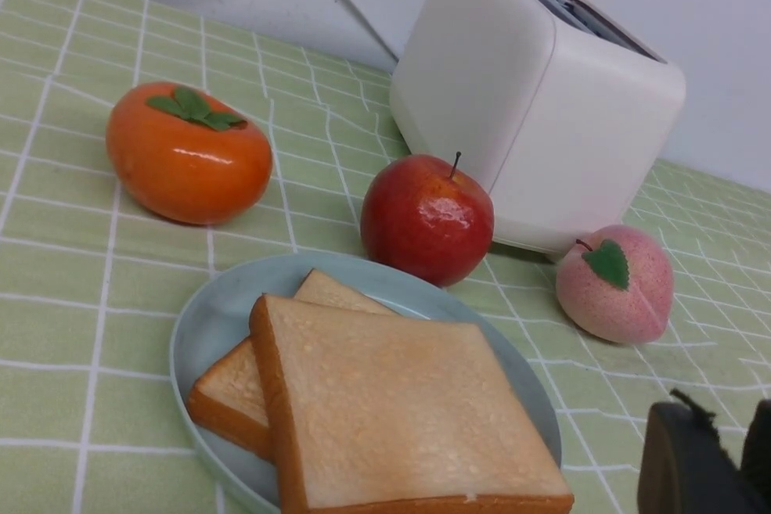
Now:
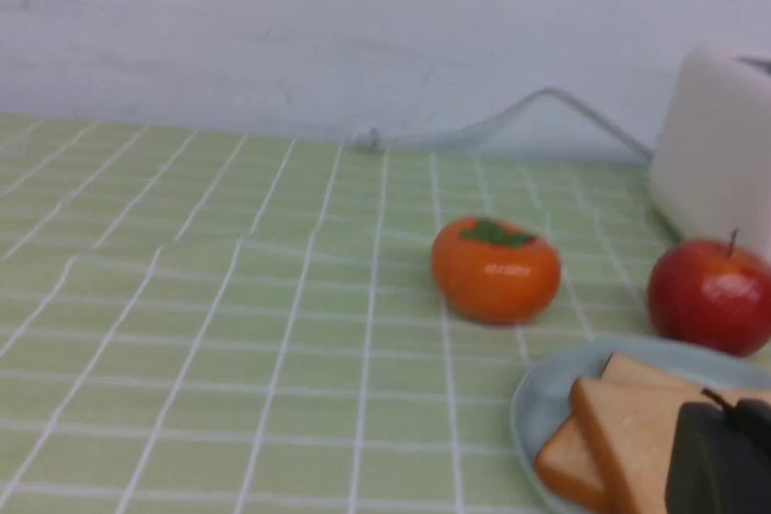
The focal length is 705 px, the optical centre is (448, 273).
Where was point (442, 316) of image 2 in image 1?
[114, 203]
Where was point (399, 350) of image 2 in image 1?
[44, 239]
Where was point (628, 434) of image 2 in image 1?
[304, 365]
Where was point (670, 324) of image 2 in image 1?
[379, 244]
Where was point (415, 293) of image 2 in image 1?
[83, 170]
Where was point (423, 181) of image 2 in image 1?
[126, 33]
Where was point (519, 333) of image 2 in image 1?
[208, 236]
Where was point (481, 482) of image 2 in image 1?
[122, 411]
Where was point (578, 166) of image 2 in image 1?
[320, 56]
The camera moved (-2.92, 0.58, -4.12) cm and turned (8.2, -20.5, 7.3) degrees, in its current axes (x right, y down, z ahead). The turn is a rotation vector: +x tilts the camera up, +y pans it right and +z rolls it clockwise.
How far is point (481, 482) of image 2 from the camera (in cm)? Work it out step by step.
Same point in image 1: (122, 411)
Lens distortion: small
With the camera's turn undone = (122, 411) rotated by (-8.2, 20.5, -7.3) degrees = (412, 526)
Disparity in x = 412 - 481 = -69 px
Pixels from centre = 412 - 448 = -36 px
Depth = (focal length × move right - pixels from centre × move ahead) / disparity = (705 × (-2.92) - (-36) × (-4.12)) / (-69) = (-2058.6 - 148.32) / (-69) = -2206.92 / (-69) = 32.0 cm
